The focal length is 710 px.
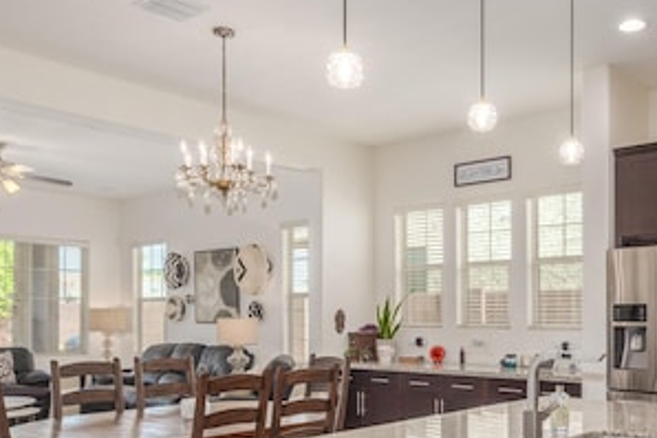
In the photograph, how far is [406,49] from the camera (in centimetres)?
455

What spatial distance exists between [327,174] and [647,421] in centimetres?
451

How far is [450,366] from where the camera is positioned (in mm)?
5906

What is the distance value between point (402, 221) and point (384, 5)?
3130 mm

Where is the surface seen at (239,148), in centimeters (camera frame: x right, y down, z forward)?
(-64, -51, 567)

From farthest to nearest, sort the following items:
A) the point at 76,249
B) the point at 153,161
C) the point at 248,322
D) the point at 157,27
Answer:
1. the point at 76,249
2. the point at 153,161
3. the point at 248,322
4. the point at 157,27

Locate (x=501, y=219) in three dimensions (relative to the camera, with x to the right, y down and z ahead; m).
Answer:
(1.50, 0.00, 6.00)

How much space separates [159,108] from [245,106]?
673 millimetres

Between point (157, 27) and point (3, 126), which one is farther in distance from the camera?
point (3, 126)

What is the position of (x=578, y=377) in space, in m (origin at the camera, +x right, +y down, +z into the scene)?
(1.73, 1.09, 4.63)

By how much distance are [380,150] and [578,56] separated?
9.31 feet

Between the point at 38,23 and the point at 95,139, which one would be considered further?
the point at 95,139

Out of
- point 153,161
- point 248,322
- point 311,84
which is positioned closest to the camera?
point 311,84

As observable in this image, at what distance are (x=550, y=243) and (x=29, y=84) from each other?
3.83m

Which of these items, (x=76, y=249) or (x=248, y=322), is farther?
(x=76, y=249)

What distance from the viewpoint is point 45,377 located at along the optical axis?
8.57 m

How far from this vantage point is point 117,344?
33.6 feet

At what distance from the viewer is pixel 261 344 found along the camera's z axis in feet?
25.8

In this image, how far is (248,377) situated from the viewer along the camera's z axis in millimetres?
3304

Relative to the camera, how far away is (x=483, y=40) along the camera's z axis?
4280 millimetres

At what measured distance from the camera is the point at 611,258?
14.1 feet

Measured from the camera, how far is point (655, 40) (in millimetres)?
4167

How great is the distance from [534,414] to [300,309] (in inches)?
214
